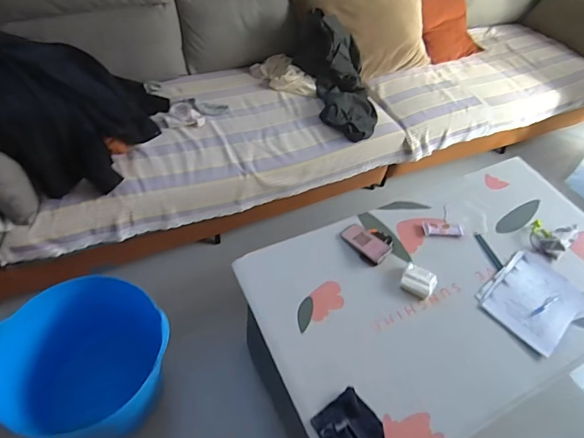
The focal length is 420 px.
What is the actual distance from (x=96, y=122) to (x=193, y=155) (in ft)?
1.11

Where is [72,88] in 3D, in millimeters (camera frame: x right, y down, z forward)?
(-692, -411, 1261)

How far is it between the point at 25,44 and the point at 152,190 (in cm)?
69.1

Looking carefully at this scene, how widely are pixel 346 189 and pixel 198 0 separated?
1049 millimetres

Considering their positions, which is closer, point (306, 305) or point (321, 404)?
point (321, 404)

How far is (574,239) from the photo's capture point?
1.50 metres

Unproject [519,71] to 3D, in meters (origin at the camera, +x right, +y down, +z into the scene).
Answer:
(1.172, -0.768, 2.110)

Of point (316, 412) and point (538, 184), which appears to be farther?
point (538, 184)

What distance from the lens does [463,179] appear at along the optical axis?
155.4 cm

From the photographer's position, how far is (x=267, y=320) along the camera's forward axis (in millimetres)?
1210

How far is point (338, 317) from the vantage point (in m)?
1.27

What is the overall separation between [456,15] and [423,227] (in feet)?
4.18

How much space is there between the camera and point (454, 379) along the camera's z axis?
4.144ft

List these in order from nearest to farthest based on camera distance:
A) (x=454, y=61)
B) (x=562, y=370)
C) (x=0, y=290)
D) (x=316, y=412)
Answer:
(x=316, y=412), (x=562, y=370), (x=0, y=290), (x=454, y=61)

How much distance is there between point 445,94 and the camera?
187.2cm

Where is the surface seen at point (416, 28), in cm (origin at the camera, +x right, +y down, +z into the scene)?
(59.1, -90.6, 191.1)

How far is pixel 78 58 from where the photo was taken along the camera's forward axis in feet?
4.92

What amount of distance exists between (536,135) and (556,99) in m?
0.23

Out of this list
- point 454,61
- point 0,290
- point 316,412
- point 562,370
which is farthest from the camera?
point 454,61

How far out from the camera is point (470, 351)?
130.6cm

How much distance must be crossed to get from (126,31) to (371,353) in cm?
149.0

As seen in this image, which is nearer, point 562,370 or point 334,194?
point 562,370

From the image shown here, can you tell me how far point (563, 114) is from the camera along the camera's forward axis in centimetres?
221.5
